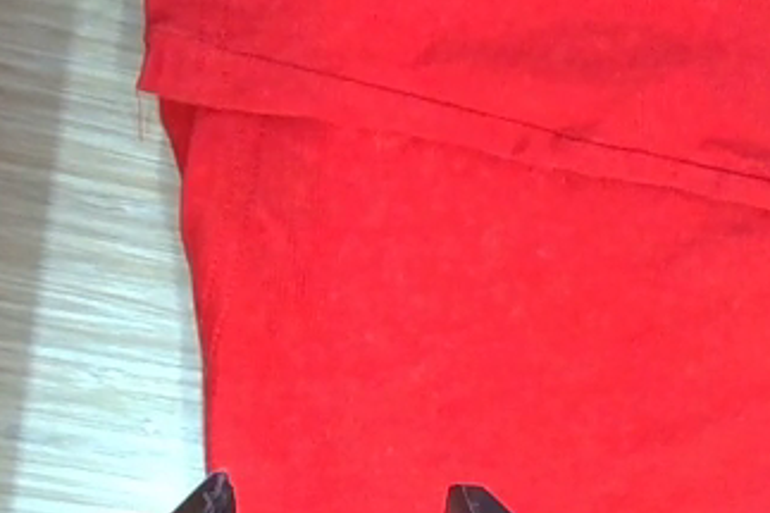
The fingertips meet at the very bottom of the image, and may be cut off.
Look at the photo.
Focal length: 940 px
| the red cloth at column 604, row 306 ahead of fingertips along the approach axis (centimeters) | 11.9 |
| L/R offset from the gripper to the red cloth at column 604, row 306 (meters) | right 0.077 |
